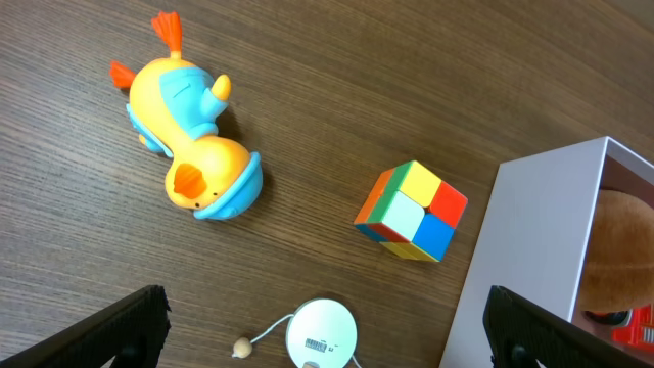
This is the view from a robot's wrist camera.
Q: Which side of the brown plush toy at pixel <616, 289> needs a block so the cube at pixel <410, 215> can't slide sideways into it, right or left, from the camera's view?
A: left
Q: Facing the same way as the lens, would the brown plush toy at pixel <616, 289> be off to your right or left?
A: right
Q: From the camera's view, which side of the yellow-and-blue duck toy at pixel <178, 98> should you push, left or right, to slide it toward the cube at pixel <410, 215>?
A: left
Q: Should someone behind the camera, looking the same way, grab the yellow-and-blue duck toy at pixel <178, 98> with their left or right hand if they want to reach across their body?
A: right
